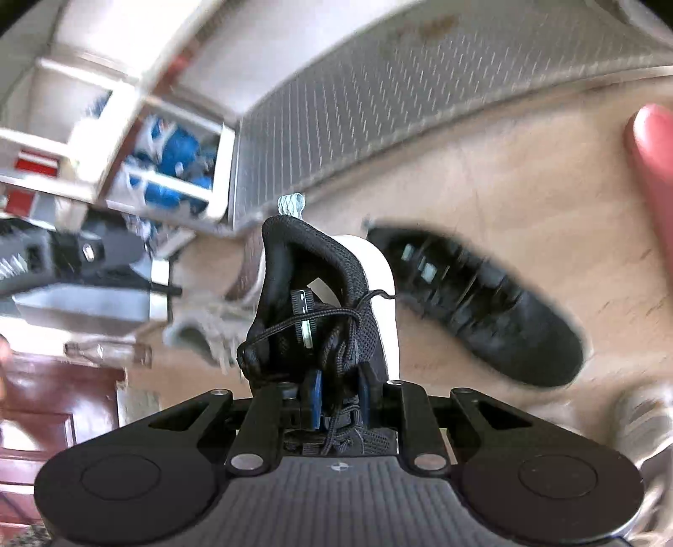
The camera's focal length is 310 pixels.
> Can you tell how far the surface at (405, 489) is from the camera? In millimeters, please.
48
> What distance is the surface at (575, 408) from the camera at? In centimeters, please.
23.9
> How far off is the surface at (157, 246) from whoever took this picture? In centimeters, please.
72.6
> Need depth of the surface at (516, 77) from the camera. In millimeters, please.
261
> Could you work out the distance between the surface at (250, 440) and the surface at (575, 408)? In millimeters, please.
328
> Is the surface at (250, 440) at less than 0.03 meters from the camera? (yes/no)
no
